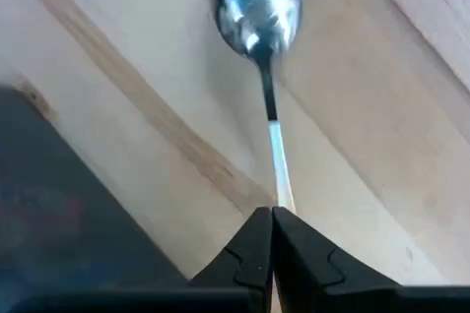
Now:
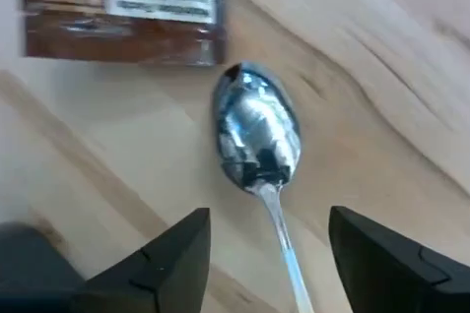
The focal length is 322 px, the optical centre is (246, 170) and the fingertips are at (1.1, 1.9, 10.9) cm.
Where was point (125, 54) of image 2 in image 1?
out of view
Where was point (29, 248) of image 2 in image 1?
[14, 112]
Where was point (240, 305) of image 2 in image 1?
[224, 179]
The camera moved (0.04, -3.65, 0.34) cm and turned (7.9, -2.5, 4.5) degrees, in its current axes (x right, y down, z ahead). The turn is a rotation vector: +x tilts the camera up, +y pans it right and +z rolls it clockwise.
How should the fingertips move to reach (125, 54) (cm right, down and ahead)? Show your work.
Same point in image 1: out of view, so can't triangulate
Depth ~ 12.4 cm
Right of the camera = (x - centre x) * depth / focal length = (125 - 246) * 12.4 / 322 = -4.7 cm
Down from the camera = (y - centre y) * depth / focal length = (54 - 170) * 12.4 / 322 = -4.5 cm
From the fingertips = (right, down, depth) - fingertips = (-4.7, -4.5, 12.4) - (1.1, 1.9, 10.9) = (-5.8, -6.4, 1.5) cm
Between the fingers? no
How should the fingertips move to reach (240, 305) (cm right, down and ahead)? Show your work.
Same point in image 1: (224, 179)
Lens distortion: small
Without the rotation = (224, 179) rotated by (-7.9, 2.5, -4.5) degrees = (240, 225)
Parallax in y = 225 - 305 = -80 px
Pixels from centre = 225 - 170 = 55 px
Depth = (focal length * move down - pixels from centre * move ahead) / parallax = (322 * (-3.65) - 55 * 0.34) / (-80) = (-1175.3 - 18.7) / (-80) = -1194 / (-80) = 14.9 cm
Right of the camera = (x - centre x) * depth / focal length = (240 - 246) * 14.9 / 322 = -0.3 cm
Down from the camera = (y - centre y) * depth / focal length = (305 - 170) * 14.9 / 322 = 6.2 cm
From the fingertips = (right, down, depth) - fingertips = (-0.3, 6.2, 14.9) - (1.1, 1.9, 10.9) = (-1.4, 4.3, 4.0) cm
Between the fingers? no
